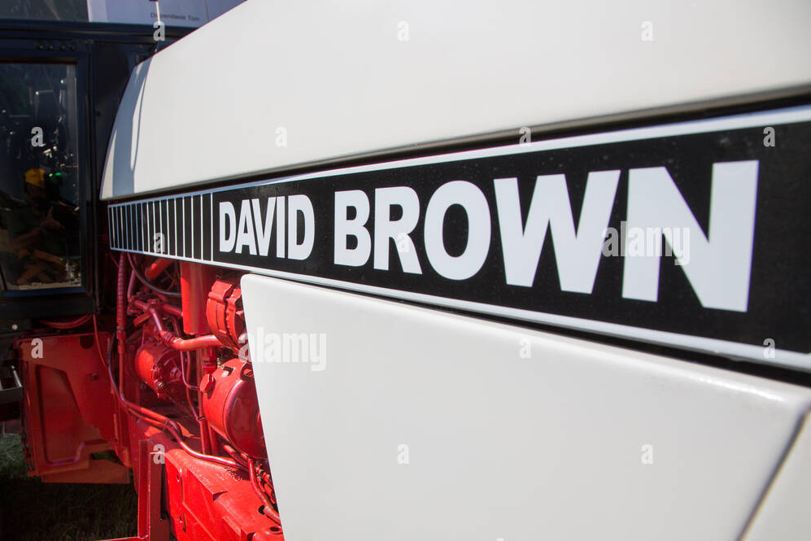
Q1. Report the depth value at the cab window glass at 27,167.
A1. 364.6 cm

